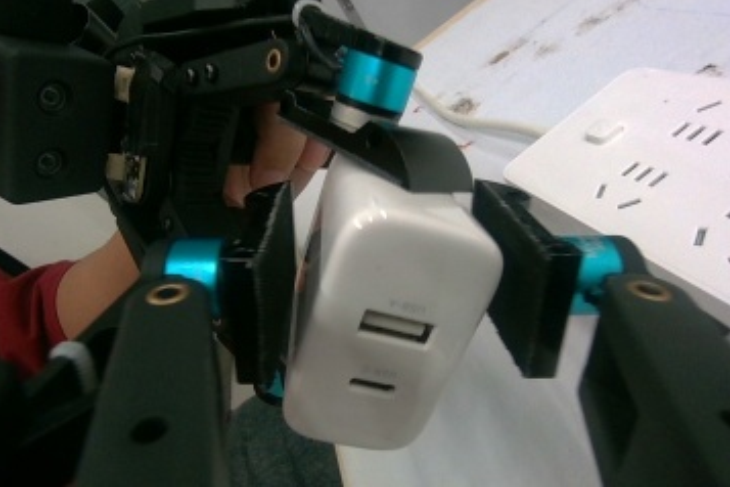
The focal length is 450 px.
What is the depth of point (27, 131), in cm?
12.5
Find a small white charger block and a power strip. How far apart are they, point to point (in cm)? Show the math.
Small white charger block: pixel (399, 271), depth ~ 8.1 cm
Power strip: pixel (655, 166), depth ~ 17.3 cm
Offset across the image ~ 11.7 cm
Depth offset = 17.3 - 8.1 = 9.2 cm
Total distance = sqrt(offset across the image**2 + depth offset**2) = sqrt(11.7**2 + 9.2**2) = 14.9 cm
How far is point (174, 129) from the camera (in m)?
0.138
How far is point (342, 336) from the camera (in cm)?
8.6
